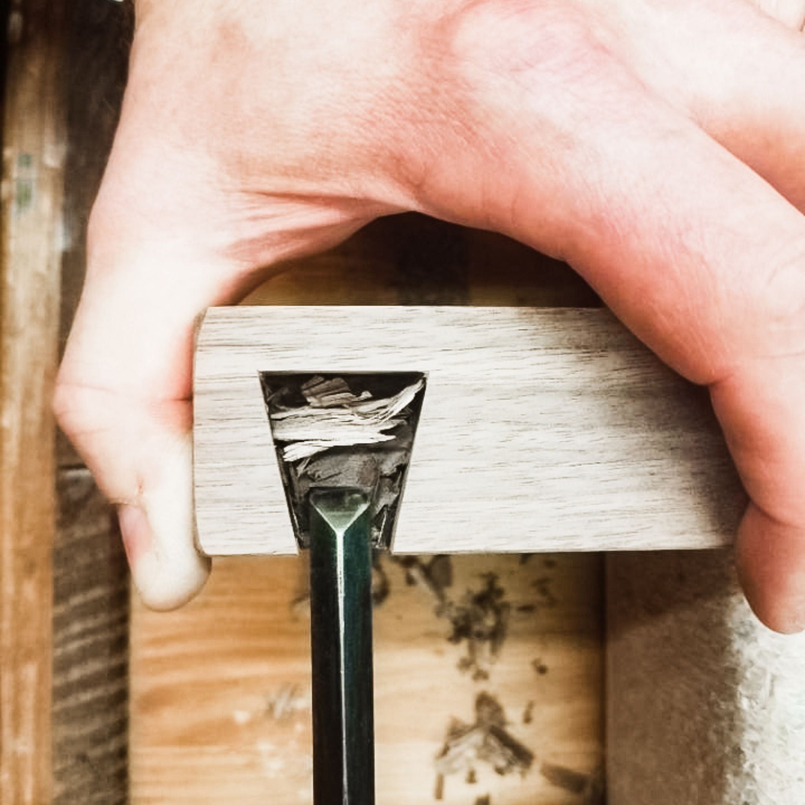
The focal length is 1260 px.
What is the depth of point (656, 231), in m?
0.176
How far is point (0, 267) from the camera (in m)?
0.225
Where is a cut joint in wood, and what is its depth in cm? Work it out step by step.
Location: (476, 435)
Endpoints: (194, 399), (729, 460)
Size in pixels = √((729 − 194)² + (460 − 399)²) = 538 px
True size ≈ 8.0 cm
Depth = focal length × true size ÷ size in pixels = 1260 × 8.0 ÷ 538 = 18.7 cm
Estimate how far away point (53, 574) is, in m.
0.222
